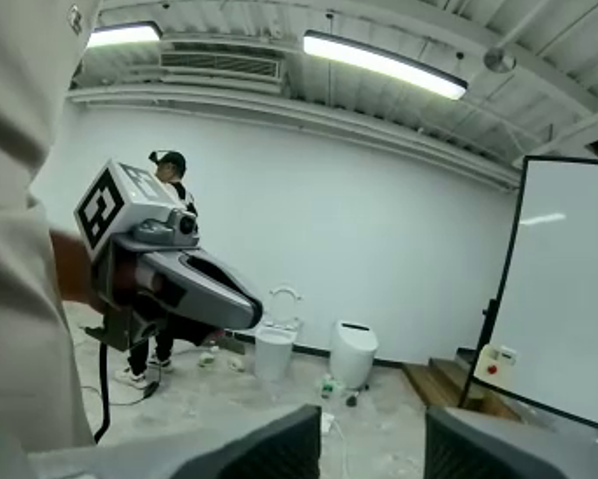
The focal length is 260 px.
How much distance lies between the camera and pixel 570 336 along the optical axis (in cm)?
50.3

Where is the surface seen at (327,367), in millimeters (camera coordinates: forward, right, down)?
(2600, 262, 1365)

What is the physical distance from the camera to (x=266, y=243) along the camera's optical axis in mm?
2992

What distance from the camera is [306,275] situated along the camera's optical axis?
293.7cm

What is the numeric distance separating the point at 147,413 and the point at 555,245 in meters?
2.30

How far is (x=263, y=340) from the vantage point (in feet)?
7.19

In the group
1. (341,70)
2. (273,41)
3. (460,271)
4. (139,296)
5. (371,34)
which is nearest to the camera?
(139,296)

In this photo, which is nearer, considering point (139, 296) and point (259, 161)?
point (139, 296)

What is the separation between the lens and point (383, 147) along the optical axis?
9.270 ft

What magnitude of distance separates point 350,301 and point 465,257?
1534 millimetres

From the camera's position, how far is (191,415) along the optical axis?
1.52 meters

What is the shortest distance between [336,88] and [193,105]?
1736 millimetres

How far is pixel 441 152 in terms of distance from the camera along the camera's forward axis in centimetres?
252.8

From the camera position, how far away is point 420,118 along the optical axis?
8.582 feet

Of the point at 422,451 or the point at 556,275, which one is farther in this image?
the point at 422,451

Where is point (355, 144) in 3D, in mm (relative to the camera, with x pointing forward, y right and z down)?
(2952, 615, -1112)

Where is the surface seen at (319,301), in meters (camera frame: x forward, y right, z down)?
(2.916, 0.212, 0.695)

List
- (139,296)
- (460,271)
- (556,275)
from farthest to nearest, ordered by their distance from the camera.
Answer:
(460,271), (556,275), (139,296)

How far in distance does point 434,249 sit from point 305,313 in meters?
1.70

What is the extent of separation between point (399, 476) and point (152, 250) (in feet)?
5.71

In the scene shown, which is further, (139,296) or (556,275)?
(556,275)

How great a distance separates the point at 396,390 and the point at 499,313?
1.97m

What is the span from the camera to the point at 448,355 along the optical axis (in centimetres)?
272.0
